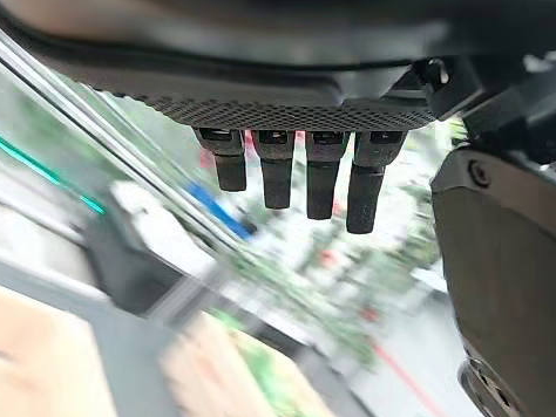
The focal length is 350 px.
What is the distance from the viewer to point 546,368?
0.336 feet

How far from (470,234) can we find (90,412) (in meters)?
0.35

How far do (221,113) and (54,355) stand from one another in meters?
0.39

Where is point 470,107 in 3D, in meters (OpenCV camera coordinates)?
(0.035, -0.018, 0.065)

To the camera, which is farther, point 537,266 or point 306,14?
point 537,266

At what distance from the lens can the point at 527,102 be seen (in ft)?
0.21

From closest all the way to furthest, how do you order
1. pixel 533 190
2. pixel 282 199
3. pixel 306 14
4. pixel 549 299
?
pixel 306 14 < pixel 533 190 < pixel 549 299 < pixel 282 199

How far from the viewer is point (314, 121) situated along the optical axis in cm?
7.8

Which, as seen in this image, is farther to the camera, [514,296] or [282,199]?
[282,199]

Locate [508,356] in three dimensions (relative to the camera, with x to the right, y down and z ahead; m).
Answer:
(0.077, 0.050, 0.113)

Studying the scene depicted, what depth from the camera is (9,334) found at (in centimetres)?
36.4

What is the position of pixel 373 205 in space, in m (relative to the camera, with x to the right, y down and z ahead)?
(0.043, -0.001, 0.160)

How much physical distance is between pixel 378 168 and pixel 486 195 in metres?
0.07

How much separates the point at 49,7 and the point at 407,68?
5.0 cm

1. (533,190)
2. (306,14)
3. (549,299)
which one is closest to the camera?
(306,14)

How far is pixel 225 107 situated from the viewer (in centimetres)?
8.9

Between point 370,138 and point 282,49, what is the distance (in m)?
0.09

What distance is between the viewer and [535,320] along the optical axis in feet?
0.31

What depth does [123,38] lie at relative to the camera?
53 mm

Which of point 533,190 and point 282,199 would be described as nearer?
point 533,190

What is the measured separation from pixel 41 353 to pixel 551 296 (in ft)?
1.43

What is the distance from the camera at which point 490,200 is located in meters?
0.07

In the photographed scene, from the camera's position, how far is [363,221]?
168 mm
